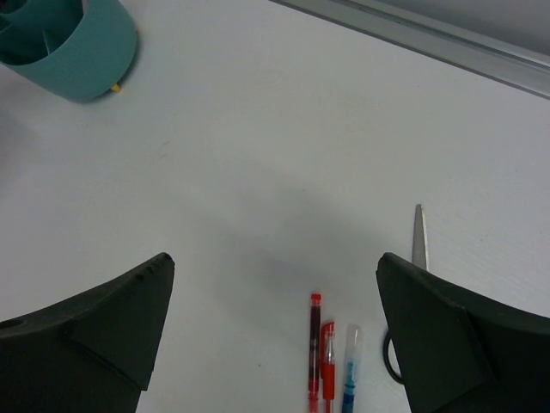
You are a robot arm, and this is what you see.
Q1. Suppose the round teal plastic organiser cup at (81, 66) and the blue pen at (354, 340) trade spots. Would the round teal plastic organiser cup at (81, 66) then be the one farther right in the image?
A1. yes

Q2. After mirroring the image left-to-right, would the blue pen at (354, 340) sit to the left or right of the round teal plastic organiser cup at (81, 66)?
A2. left

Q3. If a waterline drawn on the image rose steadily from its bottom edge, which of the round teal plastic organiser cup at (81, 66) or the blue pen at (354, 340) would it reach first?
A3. the blue pen

